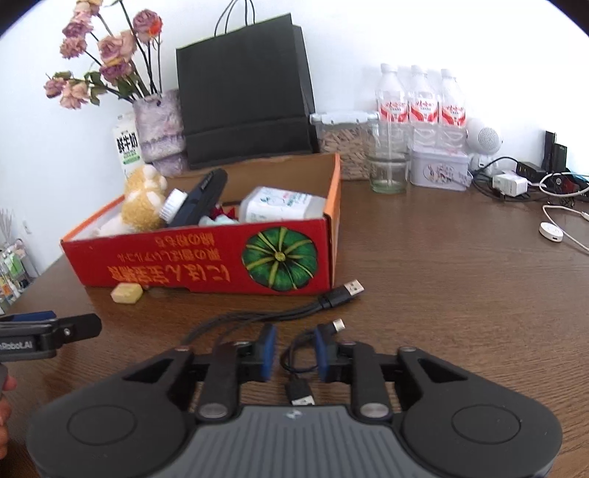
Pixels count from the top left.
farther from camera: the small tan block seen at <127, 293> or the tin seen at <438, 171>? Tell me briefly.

The tin is the more distant one.

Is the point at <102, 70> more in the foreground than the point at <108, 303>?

no

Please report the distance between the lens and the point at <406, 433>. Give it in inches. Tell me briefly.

About 1.8 in from the camera.

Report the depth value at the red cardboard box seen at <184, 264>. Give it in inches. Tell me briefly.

About 8.9 in from the camera.

